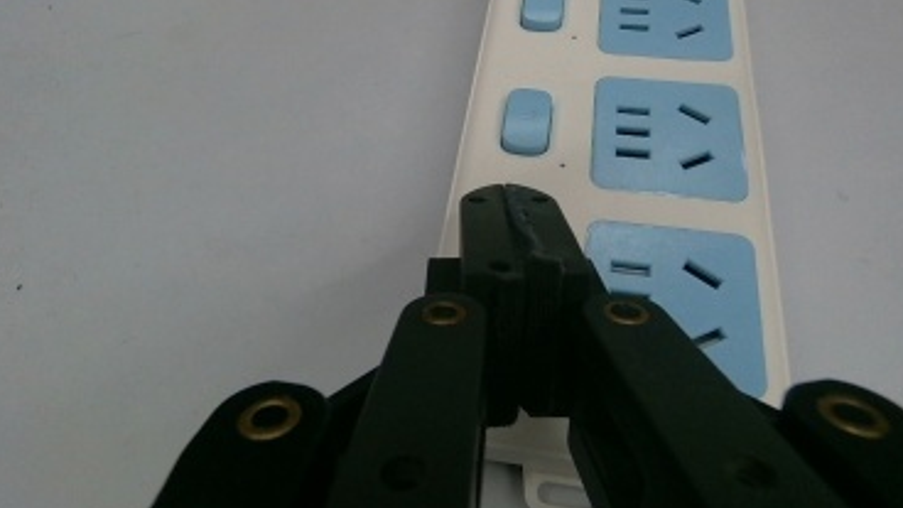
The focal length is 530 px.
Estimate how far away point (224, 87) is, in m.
0.184
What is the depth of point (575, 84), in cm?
13.5
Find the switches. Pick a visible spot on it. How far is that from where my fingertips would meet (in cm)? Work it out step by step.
Where the fingertips would meet: pixel (514, 237), depth ≈ 11.2 cm
Switches: pixel (528, 123), depth ≈ 12.8 cm
Ahead = object depth - fingertip depth = 12.8 - 11.2 = 1.6 cm
Right of the fingertips ≈ 0.5 cm
Down from the fingertips ≈ -2.7 cm
Straight-line distance = √(ahead² + right² + down²) = √(1.6² + 0.5² + (-2.7)²) = 3.2 cm
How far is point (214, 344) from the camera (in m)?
0.140
